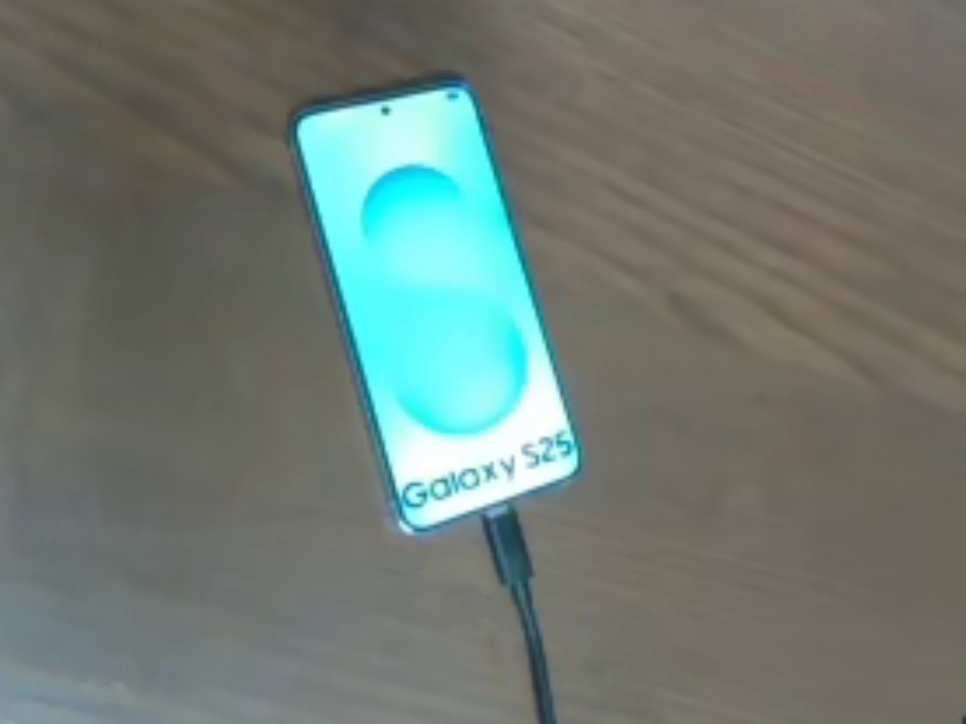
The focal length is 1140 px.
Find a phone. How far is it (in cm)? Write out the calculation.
Position in the image: (435, 302)
Endpoints: (374, 94), (493, 503)
Size in the image = sqrt((493 - 374)**2 + (503 - 94)**2) = 426 px
Real size ~ 14.6 cm
Depth = focal length * real size / size in the image = 1140 * 14.6 / 426 = 39.1 cm
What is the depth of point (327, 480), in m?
0.370
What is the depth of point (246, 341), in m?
0.369
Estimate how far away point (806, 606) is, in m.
0.431
